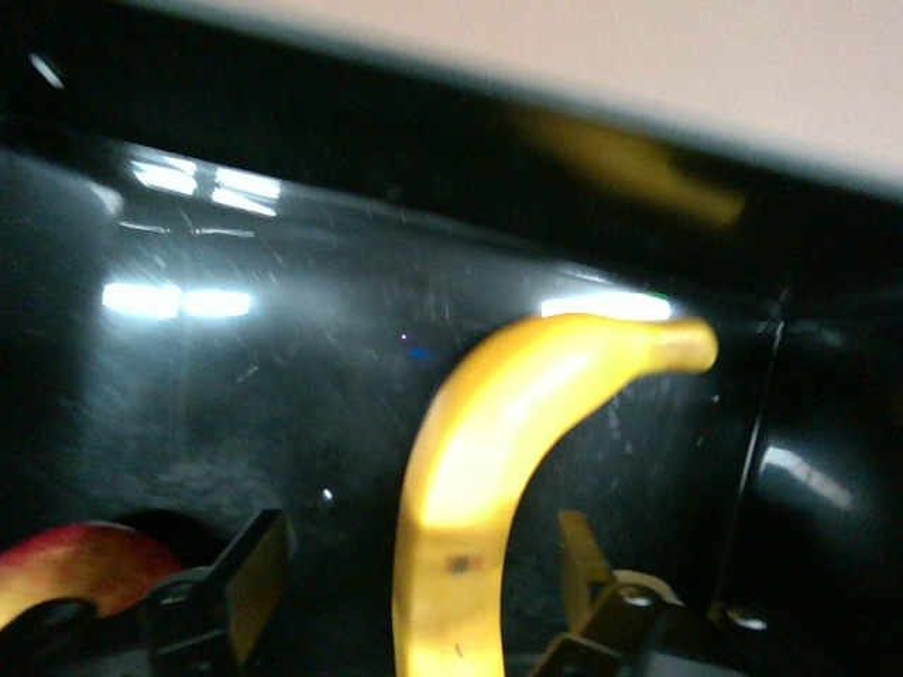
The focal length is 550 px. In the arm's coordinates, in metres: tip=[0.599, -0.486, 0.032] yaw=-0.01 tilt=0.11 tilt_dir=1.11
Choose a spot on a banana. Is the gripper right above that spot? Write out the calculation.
Banana: at (543, 373)
Where the gripper would land: (421, 551)
Gap right in the picture ≈ 0.037 m
Gap up in the picture ≈ 0.052 m
Picture right, in the arm's axes = (cos(yaw), sin(yaw)) = (cos(-0.01), sin(-0.01)) = (1.000, -0.010)
Picture up, in the arm's axes = (-sin(yaw), cos(yaw)) = (0.010, 1.000)
Move = gap right × picture right + gap up × picture up = 0.037 × (1.000, -0.010) + 0.052 × (0.010, 1.000) = (0.038, 0.052) m
Goal = tip + move = (0.599, -0.486) + (0.038, 0.052) = (0.637, -0.434) m
Length of the move = √(0.038² + 0.052²) = 0.064 m
Lined up (within 0.02 m)? 0.064 ≥ 0.02, so no
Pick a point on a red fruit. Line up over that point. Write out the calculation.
Red fruit: at (102, 563)
Where the gripper would land: (421, 551)
Gap right in the picture ≈ -0.094 m
Gap up in the picture ≈ 0.000 m
Picture right, in the arm's axes = (cos(yaw), sin(yaw)) = (cos(-0.01), sin(-0.01)) = (1.000, -0.010)
Picture up, in the arm's axes = (-sin(yaw), cos(yaw)) = (0.010, 1.000)
Move = gap right × picture right + gap up × picture up = -0.094 × (1.000, -0.010) + 0.000 × (0.010, 1.000) = (-0.094, 0.001) m
Goal = tip + move = (0.599, -0.486) + (-0.094, 0.001) = (0.505, -0.485) m
Length of the move = √((-0.094)² + 0.001²) = 0.094 m
Lined up to begin with (within 0.02 m)? 0.094 ≥ 0.02, so no
